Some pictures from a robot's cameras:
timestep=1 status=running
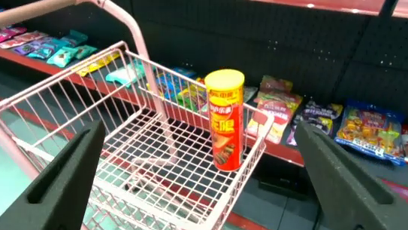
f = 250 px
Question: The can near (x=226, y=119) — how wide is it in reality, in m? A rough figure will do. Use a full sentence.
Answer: For the can near (x=226, y=119), the width is 0.06 m.

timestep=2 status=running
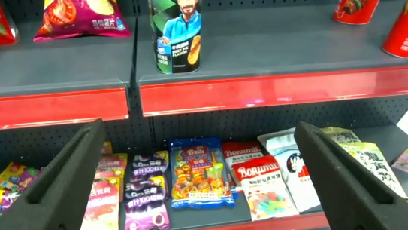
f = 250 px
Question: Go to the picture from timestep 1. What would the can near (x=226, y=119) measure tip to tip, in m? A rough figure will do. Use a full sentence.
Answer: The span of the can near (x=226, y=119) along its longest direction is 0.21 m.

